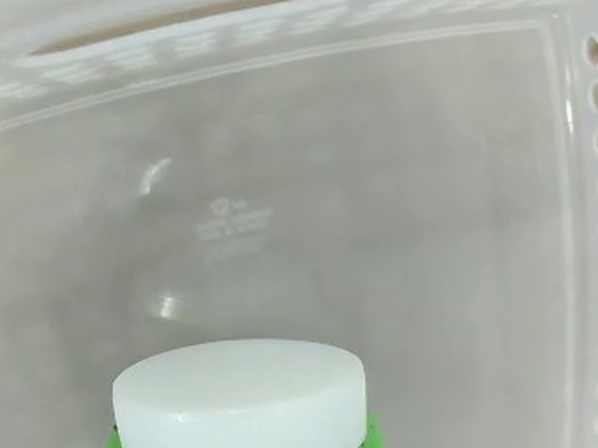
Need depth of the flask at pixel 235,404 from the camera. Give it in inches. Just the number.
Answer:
4.4
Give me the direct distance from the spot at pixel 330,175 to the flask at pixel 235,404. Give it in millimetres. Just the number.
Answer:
65
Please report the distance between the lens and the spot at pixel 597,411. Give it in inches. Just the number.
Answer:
6.9
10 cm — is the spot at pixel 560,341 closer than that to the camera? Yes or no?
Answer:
No.
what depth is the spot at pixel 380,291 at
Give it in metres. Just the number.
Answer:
0.165
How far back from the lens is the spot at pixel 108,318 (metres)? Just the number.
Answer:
0.154
